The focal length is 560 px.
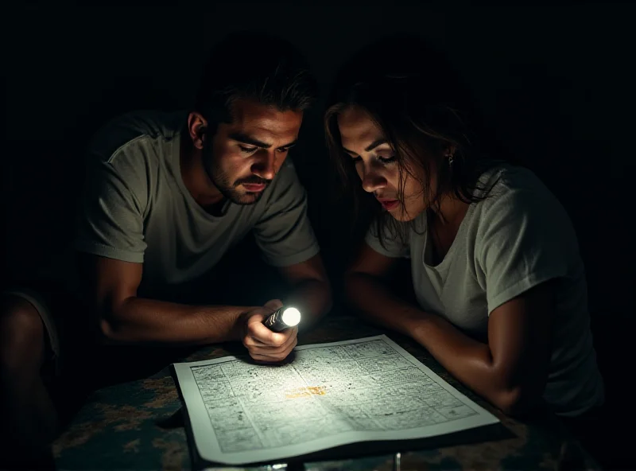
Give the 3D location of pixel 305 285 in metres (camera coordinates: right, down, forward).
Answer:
(-0.04, 0.15, 1.74)

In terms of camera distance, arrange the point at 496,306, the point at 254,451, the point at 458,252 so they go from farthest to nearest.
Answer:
the point at 458,252 → the point at 496,306 → the point at 254,451

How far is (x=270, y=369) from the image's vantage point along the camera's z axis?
1240 millimetres

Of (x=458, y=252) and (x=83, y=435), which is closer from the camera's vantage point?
(x=83, y=435)

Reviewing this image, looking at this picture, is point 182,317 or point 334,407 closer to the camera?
point 334,407

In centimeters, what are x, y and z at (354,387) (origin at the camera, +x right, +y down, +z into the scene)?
(7, 31, 114)

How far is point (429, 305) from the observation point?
1.55 metres

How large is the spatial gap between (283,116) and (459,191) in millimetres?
512

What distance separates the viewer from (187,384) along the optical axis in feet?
3.78

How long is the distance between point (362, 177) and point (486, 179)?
31 centimetres

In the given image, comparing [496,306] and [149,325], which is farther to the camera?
[149,325]

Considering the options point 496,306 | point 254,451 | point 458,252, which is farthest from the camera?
point 458,252

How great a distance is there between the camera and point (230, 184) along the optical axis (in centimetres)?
162

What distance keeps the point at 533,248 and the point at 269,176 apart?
75cm

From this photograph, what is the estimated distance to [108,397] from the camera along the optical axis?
3.74ft

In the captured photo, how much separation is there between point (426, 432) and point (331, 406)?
0.61 feet

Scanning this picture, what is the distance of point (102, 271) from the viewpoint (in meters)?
1.45

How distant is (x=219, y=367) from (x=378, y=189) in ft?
1.87

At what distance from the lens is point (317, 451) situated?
35.5 inches

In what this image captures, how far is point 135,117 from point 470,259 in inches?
41.0

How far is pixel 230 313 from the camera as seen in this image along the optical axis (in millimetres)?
1423

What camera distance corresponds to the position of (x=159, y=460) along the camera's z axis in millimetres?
920

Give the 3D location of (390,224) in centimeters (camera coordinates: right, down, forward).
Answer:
(21, -3, 165)
